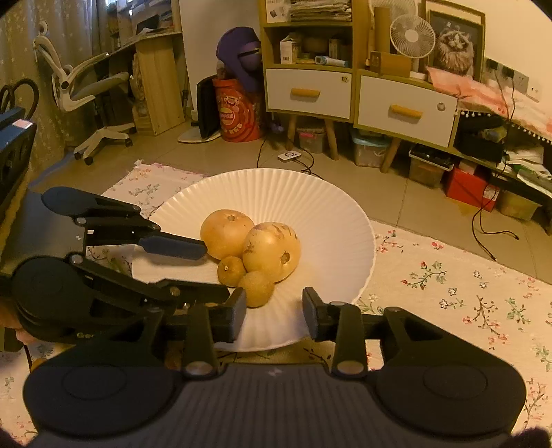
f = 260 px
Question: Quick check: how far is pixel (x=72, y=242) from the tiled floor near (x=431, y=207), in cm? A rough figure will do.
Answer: around 99 cm

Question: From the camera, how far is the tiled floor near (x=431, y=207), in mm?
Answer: around 811 mm

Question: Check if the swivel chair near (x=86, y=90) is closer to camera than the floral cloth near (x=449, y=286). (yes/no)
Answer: no

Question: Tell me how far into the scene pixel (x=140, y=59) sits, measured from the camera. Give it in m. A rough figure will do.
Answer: around 1.16 m

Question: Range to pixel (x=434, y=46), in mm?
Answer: around 612 mm

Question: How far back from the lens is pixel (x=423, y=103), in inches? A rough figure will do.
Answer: around 27 in

